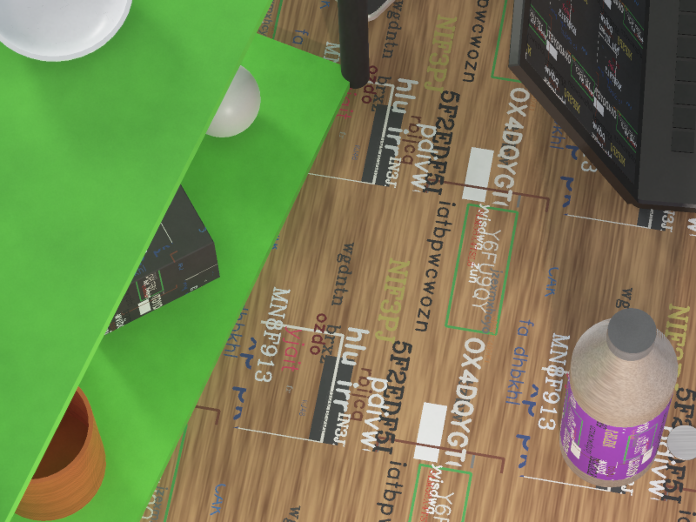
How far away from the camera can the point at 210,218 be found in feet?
6.018

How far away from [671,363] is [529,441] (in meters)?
0.171

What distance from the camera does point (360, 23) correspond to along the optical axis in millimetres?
1797

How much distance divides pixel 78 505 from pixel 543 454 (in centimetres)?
31.7

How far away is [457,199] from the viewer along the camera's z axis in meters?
1.846

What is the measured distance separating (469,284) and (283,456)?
18.1 cm

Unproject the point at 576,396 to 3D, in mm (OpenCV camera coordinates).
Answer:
(146, 86, 1650)

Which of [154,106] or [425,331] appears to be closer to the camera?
[154,106]

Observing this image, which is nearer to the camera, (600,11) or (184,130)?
(184,130)

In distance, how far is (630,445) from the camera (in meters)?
1.680

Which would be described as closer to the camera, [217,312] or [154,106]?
[154,106]

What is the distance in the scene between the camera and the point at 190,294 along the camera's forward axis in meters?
1.811

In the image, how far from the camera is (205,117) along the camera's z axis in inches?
60.36

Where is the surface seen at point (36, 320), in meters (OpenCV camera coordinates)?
(-0.178, 0.034, 1.484)

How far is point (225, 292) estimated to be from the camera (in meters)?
1.811

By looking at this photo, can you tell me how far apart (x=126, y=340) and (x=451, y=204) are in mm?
251

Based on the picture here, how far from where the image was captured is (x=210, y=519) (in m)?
1.755

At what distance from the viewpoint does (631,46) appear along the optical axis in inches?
72.72

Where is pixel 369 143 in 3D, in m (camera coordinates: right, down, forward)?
(0.015, -0.084, 1.865)

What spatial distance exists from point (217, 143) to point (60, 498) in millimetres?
297

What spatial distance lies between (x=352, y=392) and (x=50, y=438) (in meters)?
0.371
